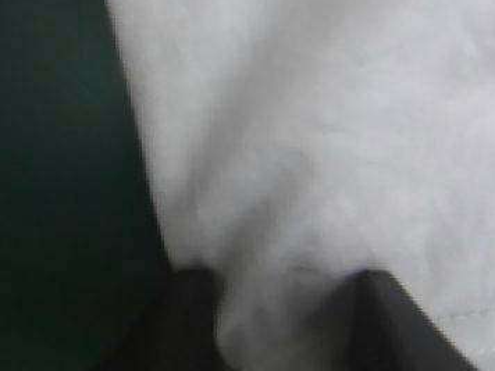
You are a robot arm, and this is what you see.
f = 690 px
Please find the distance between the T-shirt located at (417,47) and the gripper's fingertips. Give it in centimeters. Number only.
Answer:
5.3
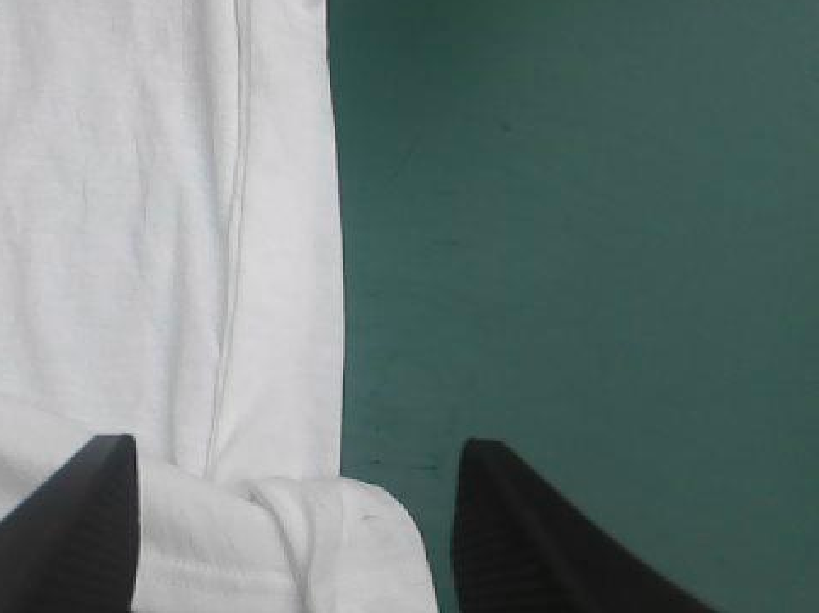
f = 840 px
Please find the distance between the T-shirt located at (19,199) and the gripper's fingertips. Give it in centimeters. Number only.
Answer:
25.3
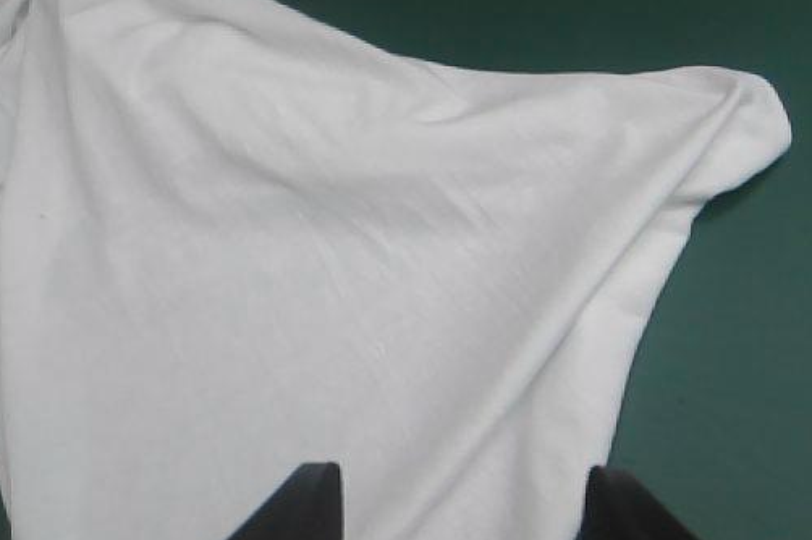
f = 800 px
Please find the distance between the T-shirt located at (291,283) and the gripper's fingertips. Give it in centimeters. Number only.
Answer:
30.8
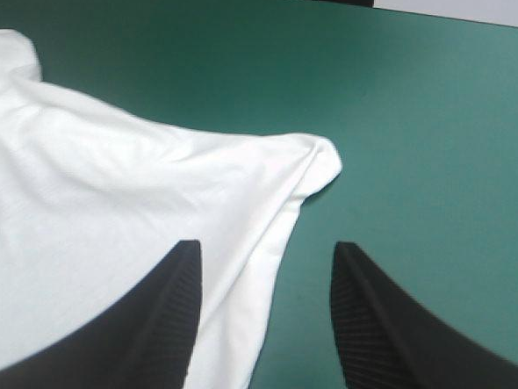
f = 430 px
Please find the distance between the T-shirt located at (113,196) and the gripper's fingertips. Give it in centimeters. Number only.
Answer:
37.9
